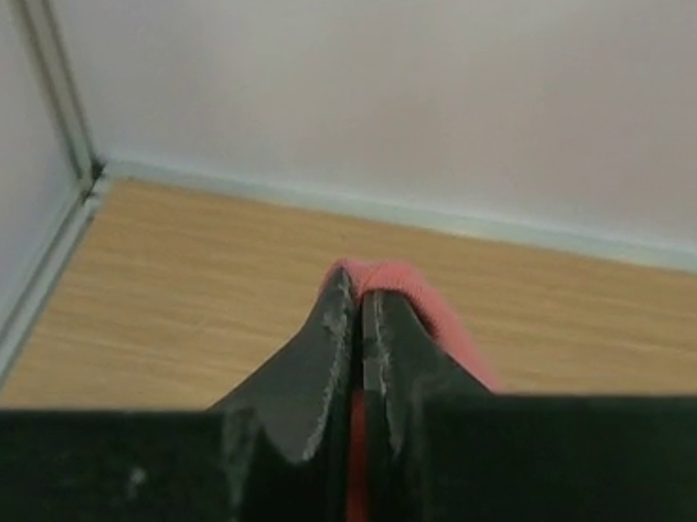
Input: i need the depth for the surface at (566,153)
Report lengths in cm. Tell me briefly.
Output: Depth: 75.5 centimeters.
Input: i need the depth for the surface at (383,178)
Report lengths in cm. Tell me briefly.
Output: Depth: 83.6 centimeters.
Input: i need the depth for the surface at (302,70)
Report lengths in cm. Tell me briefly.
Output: Depth: 73.7 centimeters.
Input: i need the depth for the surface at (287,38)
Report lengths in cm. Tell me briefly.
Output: Depth: 71.1 centimeters.
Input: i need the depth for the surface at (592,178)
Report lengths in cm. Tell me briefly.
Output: Depth: 77.6 centimeters.
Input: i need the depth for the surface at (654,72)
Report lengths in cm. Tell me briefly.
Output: Depth: 66.1 centimeters.
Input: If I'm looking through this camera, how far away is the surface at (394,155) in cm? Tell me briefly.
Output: Maybe 80.4 centimeters.
